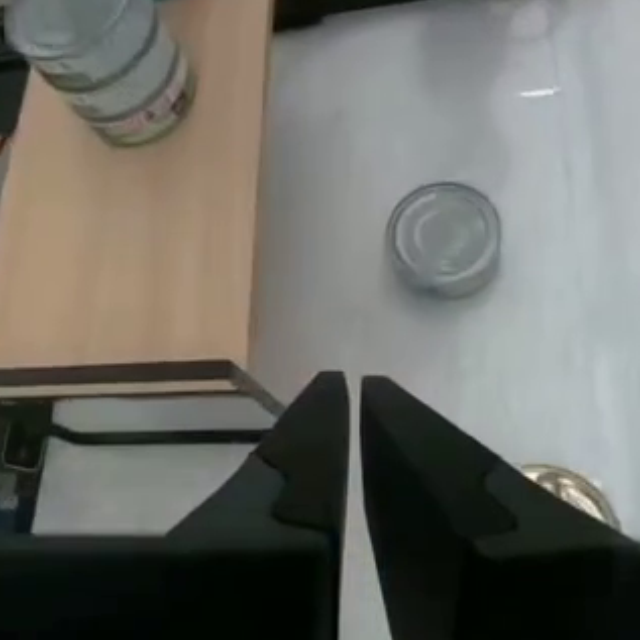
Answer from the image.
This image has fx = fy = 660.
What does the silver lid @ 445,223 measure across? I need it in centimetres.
about 8.2 cm
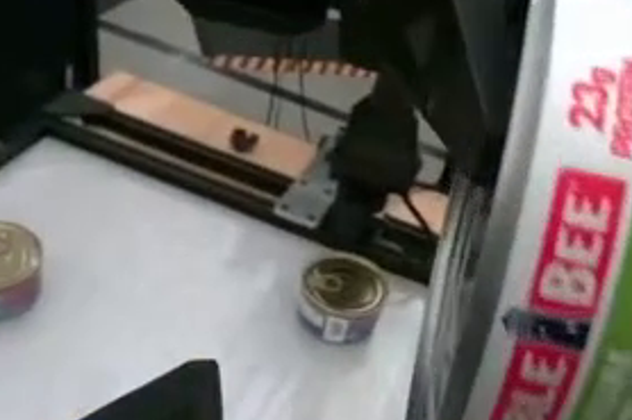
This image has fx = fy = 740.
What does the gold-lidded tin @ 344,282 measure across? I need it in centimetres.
about 8.1 cm
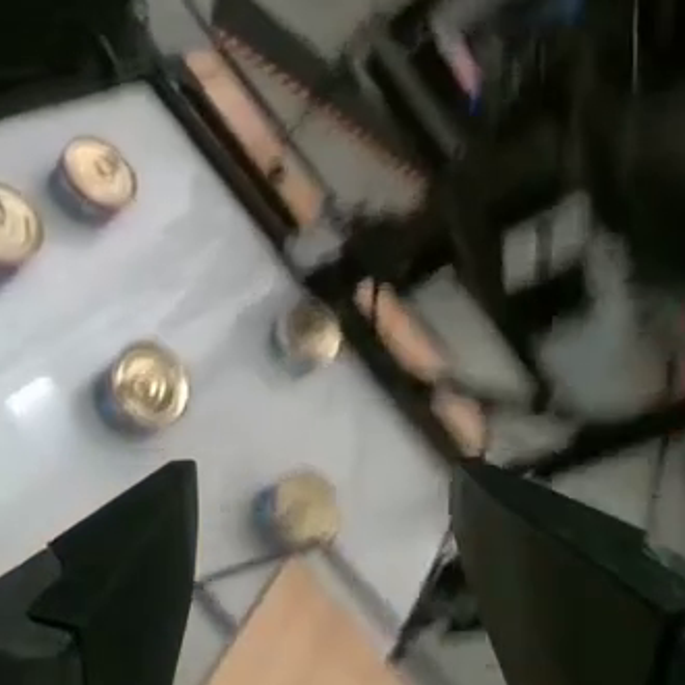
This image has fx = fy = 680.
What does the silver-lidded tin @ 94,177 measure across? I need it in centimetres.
about 8.3 cm
